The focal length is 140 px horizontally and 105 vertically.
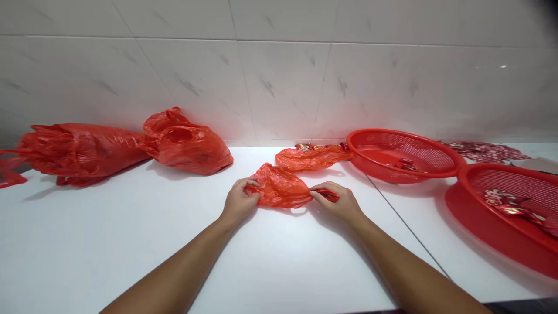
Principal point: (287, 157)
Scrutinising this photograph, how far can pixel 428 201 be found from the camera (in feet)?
1.36

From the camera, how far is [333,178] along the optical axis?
48.4cm

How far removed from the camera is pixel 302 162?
0.56 metres

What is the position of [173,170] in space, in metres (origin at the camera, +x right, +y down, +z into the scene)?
(-0.423, 0.066, 0.509)

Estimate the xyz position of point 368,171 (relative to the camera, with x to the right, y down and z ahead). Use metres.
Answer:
(0.300, 0.071, 0.509)

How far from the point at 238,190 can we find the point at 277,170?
159 mm

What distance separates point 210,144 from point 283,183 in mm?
285

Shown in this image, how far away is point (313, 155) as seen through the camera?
0.56m

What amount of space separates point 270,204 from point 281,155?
263 millimetres

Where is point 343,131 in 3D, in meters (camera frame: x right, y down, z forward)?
(0.251, -0.150, 0.620)

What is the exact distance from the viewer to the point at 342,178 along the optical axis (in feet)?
1.60

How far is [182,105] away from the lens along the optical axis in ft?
1.59

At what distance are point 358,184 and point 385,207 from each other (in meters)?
0.11

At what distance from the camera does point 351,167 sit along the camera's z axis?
53.9 cm

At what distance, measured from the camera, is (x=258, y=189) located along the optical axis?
0.41 m

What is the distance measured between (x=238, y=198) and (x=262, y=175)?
0.450 ft

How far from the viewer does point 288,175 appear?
17.15 inches
